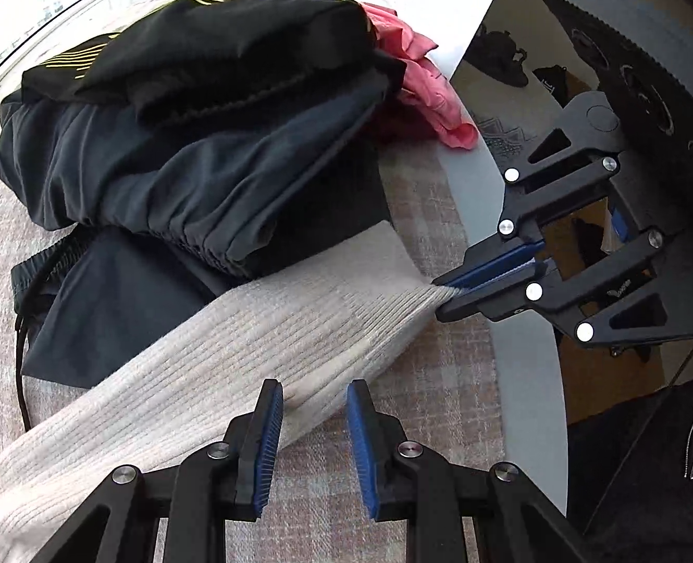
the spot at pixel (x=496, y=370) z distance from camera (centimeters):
18
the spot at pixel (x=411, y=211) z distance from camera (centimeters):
21
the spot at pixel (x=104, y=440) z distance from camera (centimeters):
10
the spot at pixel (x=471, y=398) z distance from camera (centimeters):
17
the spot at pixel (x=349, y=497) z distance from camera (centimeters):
13
